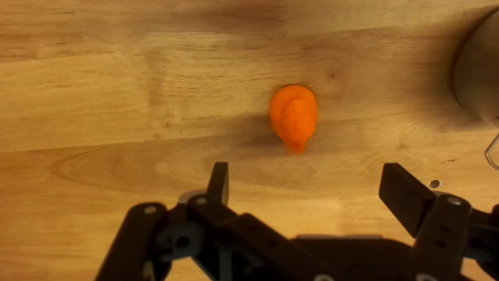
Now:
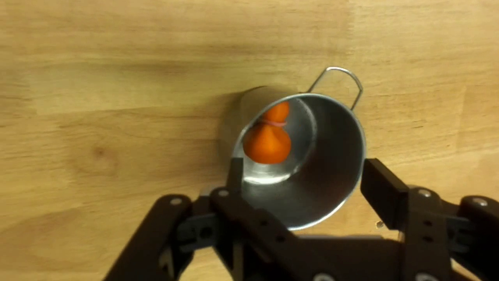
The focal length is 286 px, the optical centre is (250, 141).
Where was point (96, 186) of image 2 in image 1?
[321, 109]
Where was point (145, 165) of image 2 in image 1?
[370, 90]
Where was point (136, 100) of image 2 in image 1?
[379, 18]
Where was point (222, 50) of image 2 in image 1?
out of view
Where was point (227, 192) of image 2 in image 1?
on the gripper
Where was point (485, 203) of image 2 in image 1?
on the gripper
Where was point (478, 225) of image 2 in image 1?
on the gripper
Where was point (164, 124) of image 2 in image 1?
[400, 46]
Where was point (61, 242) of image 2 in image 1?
[280, 160]
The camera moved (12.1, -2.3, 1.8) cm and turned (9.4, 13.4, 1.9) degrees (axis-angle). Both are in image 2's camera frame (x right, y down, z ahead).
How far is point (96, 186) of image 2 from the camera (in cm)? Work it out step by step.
Same point in image 1: (321, 109)
Lens distortion: small
With the camera's turn undone = (321, 109) rotated by (-9.4, -13.4, -1.9) degrees = (252, 155)
Shift in x = 252 − 96 = 156 px
Pixels from centre = 252 − 250 = 2 px
Depth = (focal length × move right − pixels from centre × move ahead) ÷ shift = (286 × 12.1 − 2 × 1.8) ÷ 156 = (3460.6 − 3.6) ÷ 156 = 3457 ÷ 156 = 22.2 cm
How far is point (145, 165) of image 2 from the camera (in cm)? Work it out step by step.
Same point in image 1: (370, 90)
Lens distortion: small
With the camera's turn undone = (370, 90) rotated by (-9.4, -13.4, -1.9) degrees = (295, 137)
Shift in x = 295 − 145 = 150 px
Pixels from centre = 295 − 250 = 45 px
Depth = (focal length × move right − pixels from centre × move ahead) ÷ shift = (286 × 12.1 − 45 × 1.8) ÷ 150 = (3460.6 − 81) ÷ 150 = 3379.6 ÷ 150 = 22.5 cm
